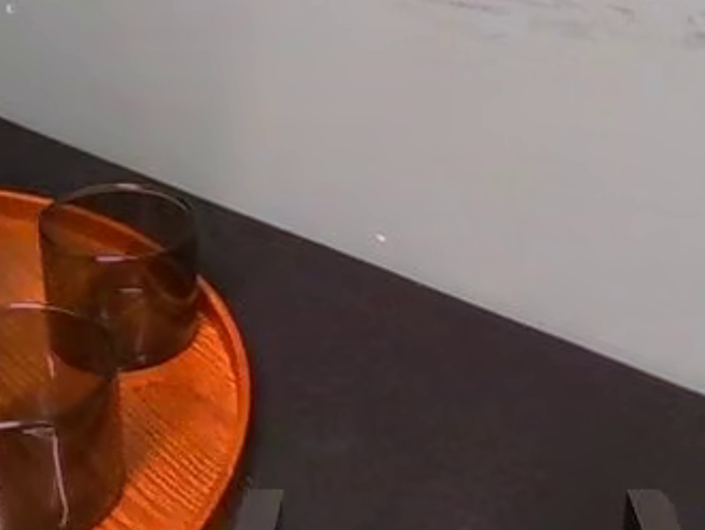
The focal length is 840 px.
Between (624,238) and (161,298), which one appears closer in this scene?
(161,298)

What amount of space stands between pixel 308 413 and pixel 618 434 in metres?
0.141

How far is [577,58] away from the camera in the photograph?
388mm

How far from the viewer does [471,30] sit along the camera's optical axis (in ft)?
1.346

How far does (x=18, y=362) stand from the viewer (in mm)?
325

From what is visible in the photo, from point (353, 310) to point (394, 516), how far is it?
140 millimetres

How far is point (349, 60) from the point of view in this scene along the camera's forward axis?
45.3 centimetres

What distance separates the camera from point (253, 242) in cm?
49.7

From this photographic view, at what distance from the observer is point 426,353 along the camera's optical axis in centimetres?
41.5

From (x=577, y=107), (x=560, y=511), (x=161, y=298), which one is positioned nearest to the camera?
(x=560, y=511)

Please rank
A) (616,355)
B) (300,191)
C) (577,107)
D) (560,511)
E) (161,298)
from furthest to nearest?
1. (300,191)
2. (616,355)
3. (577,107)
4. (161,298)
5. (560,511)

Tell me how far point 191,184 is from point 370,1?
0.183 metres

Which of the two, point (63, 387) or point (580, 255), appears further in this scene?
point (580, 255)

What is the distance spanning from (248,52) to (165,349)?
0.191 m

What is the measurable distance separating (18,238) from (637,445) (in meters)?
0.335

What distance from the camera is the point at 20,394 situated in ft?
1.094

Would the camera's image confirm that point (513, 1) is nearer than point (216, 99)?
Yes

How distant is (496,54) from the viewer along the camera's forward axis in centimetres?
40.8

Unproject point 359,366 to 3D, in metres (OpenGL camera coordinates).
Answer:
(0.004, -0.048, -0.402)

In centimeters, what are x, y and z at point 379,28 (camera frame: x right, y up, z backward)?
(1.4, 12.2, -43.6)

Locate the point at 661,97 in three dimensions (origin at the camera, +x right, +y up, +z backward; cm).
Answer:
(14.2, 7.7, -37.5)

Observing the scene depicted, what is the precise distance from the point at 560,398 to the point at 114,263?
0.210m

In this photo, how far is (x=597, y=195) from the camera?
40.9 centimetres
